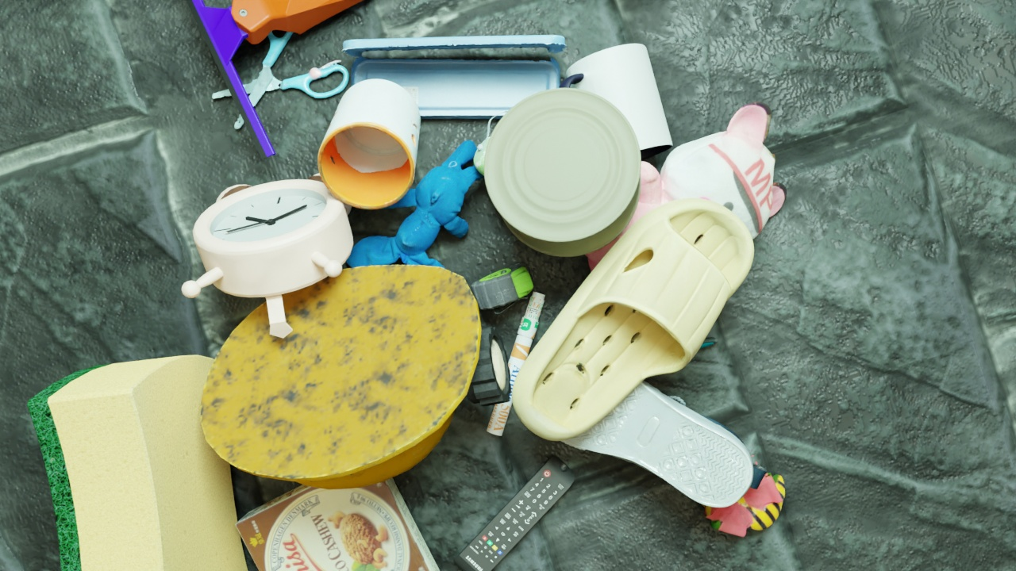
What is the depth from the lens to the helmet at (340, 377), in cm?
65.1
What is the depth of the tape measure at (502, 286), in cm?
69.9
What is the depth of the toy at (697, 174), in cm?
69.0
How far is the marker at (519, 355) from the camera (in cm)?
72.1
